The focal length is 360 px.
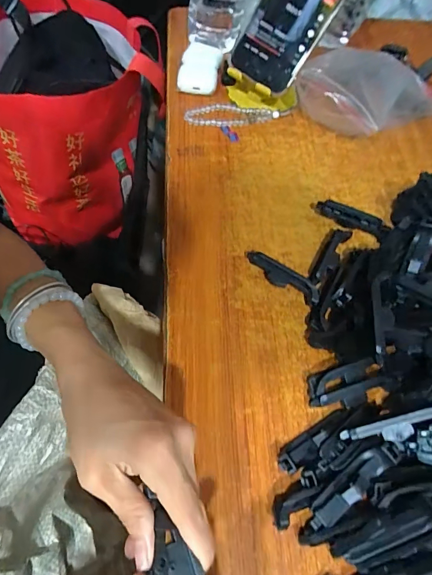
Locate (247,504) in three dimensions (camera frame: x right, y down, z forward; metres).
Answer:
(0.021, 0.154, 0.253)

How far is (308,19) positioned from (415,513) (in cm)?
47.5

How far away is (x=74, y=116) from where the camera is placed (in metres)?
0.48

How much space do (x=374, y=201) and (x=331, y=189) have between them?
0.05 m

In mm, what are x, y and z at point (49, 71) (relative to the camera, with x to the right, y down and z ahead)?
(-267, -342, 553)

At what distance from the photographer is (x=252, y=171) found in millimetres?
420

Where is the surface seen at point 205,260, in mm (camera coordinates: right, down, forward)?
(-13, -25, 351)

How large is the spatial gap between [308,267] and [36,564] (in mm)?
385

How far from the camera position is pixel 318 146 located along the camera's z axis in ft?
1.52

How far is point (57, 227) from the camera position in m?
0.65

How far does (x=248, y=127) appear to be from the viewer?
1.507 ft

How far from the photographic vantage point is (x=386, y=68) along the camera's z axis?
475 millimetres

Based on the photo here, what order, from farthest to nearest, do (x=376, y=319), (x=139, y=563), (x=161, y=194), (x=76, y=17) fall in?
(x=161, y=194), (x=76, y=17), (x=376, y=319), (x=139, y=563)

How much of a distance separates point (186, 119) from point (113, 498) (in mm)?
418

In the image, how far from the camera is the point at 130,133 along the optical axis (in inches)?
25.06

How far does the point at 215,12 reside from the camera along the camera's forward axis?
0.50 meters

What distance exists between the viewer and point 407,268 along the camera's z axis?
33.4 centimetres

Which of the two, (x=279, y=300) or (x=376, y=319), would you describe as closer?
(x=376, y=319)

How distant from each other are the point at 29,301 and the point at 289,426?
221 millimetres

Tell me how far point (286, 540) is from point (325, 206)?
0.30 m

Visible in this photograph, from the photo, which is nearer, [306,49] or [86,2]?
[306,49]

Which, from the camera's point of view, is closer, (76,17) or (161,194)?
(76,17)

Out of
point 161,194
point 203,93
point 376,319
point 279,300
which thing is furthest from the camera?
point 161,194
